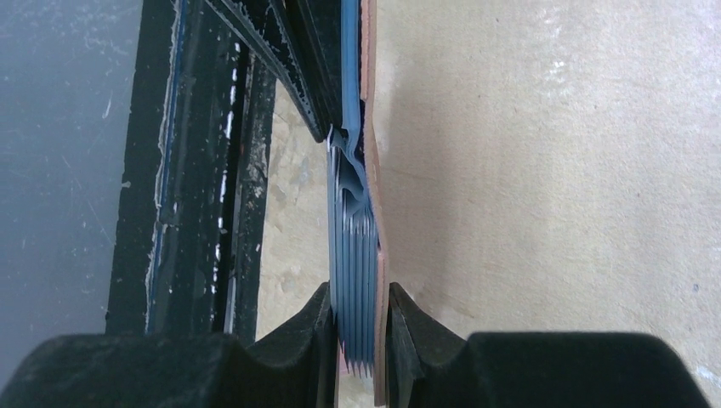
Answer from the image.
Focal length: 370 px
Distance from camera to point (607, 252): does it exceed 30 centimeters? (Y/N)
Answer: N
Distance from camera to point (387, 114): does it exceed 53 centimeters? (Y/N)
Answer: N
Distance from camera to point (263, 218): does it exceed 50 centimeters? (Y/N)
Answer: N
Distance from camera to point (368, 365): does it exceed 8 centimeters? (Y/N)
Answer: Y
Distance from camera to point (156, 102): does it exceed 70 centimeters? (Y/N)
Answer: N
Distance from camera to point (593, 127): does it exceed 30 centimeters? (Y/N)
Answer: N
